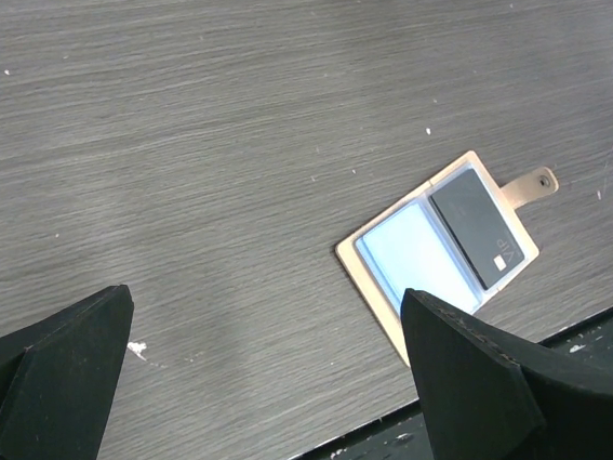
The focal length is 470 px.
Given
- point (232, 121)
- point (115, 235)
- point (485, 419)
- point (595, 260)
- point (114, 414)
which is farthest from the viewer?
point (595, 260)

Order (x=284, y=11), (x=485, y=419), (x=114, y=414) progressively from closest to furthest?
(x=485, y=419)
(x=114, y=414)
(x=284, y=11)

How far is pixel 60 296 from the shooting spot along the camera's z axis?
26.3 centimetres

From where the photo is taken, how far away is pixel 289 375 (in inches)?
12.00

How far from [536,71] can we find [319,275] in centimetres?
29.7

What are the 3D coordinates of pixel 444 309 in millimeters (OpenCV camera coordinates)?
(36, 21, 124)

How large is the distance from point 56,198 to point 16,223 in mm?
27

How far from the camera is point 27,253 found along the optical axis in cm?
26.2

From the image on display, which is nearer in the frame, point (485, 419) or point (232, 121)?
point (485, 419)

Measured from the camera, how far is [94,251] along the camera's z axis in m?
0.276

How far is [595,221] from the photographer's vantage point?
438mm

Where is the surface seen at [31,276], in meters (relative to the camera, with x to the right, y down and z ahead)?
(-0.161, 0.027, 0.260)

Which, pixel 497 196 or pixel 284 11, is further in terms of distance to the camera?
pixel 497 196

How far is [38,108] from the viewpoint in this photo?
0.919 ft

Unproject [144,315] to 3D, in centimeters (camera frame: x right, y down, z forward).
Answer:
(-10.0, 5.2, 27.9)

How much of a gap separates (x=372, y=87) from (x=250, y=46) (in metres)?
0.101

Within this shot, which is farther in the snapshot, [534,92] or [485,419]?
[534,92]

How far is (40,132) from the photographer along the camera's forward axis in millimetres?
278

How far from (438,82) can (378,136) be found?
8.2 centimetres

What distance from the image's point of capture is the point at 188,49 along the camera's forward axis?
326 mm

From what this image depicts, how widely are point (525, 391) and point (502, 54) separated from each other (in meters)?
0.426

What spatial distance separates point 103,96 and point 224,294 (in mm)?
151

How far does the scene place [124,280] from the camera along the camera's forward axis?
0.278 meters
